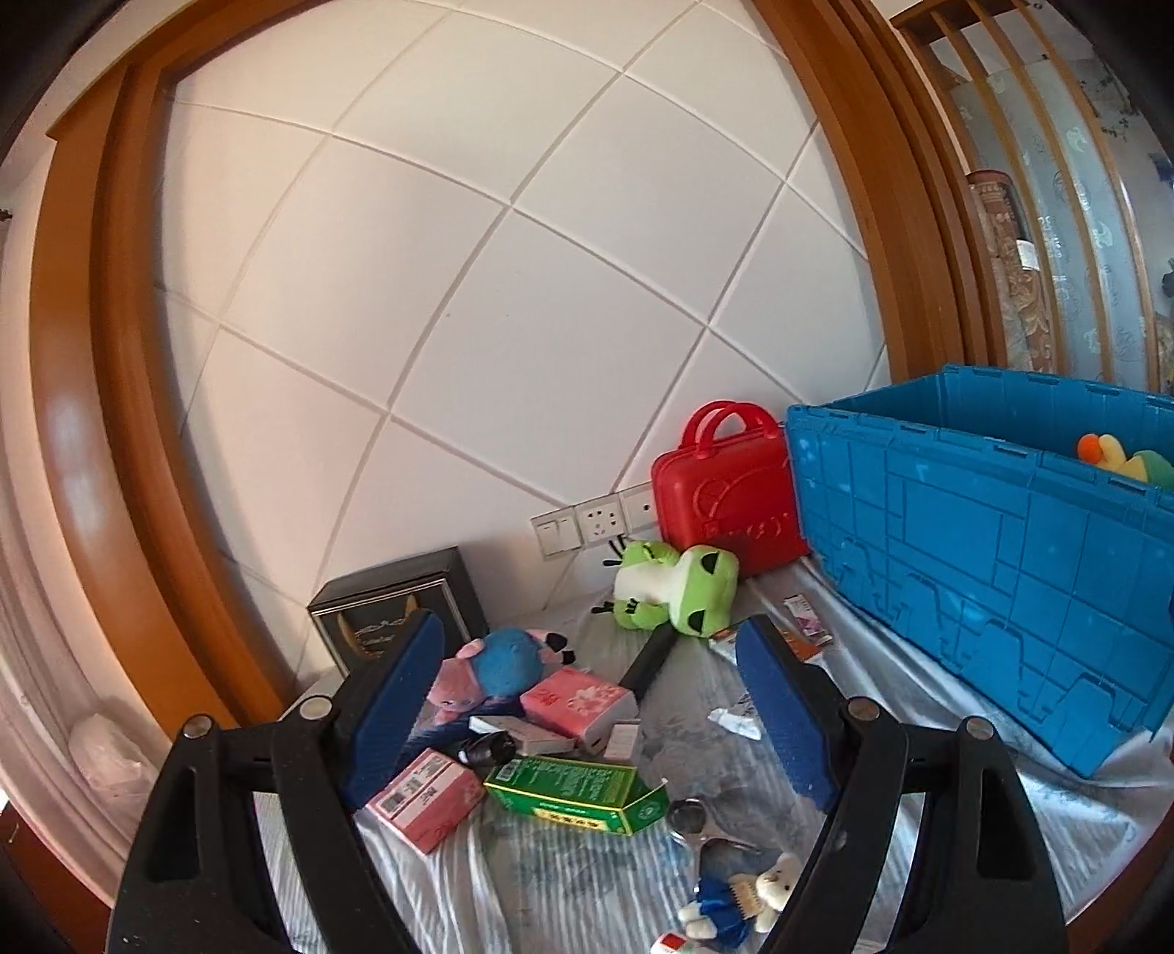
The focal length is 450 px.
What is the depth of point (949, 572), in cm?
31.6
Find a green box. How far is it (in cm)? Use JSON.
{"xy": [593, 796], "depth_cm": 36.0}
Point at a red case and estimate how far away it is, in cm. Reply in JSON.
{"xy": [723, 492], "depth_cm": 67.6}
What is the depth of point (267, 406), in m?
0.660
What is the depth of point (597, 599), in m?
0.816
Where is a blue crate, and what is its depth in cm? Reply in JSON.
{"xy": [952, 508], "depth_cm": 30.1}
